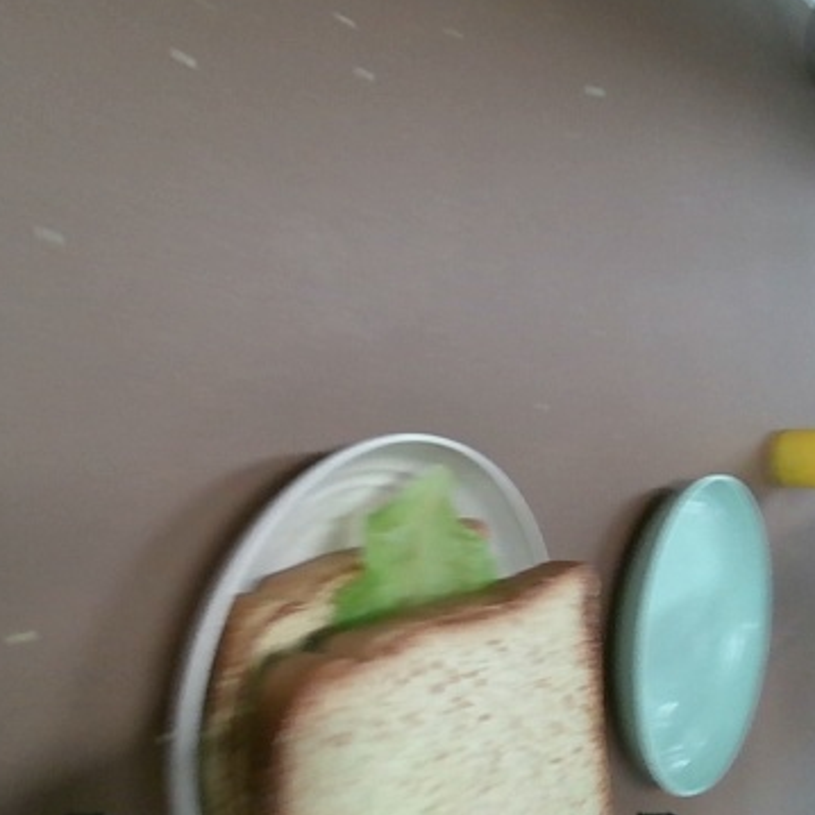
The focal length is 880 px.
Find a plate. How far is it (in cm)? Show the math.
Location: (693, 607)
Edge pixels: (684, 795), (700, 480)
Apparent size = √((700 − 684)² + (795 − 480)²) = 315 px
Physical size ≈ 19.7 cm
Distance from the camera = focal length × physical size / apparent size = 880 × 19.7 / 315 = 55.0 cm
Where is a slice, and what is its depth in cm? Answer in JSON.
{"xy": [432, 759], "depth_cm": 29.1}
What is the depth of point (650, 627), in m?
0.523
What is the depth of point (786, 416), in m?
0.732
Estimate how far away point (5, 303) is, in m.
0.233
